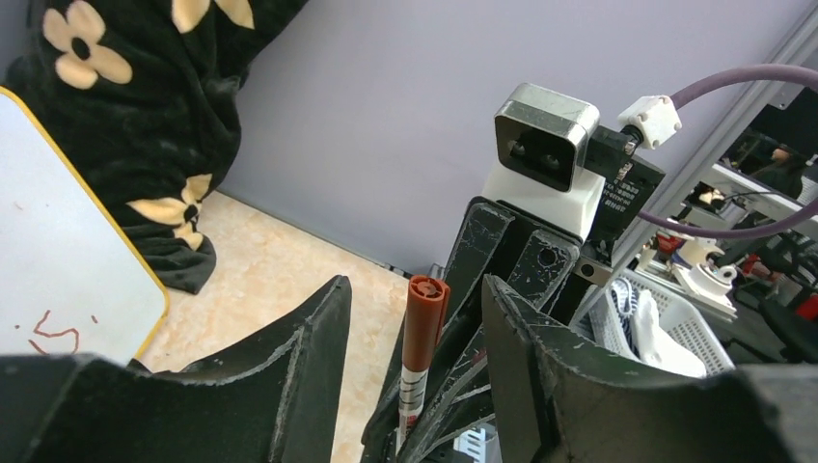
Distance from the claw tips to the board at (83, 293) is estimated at 40.8 cm.
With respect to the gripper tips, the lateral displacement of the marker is 0.4 cm to the right.
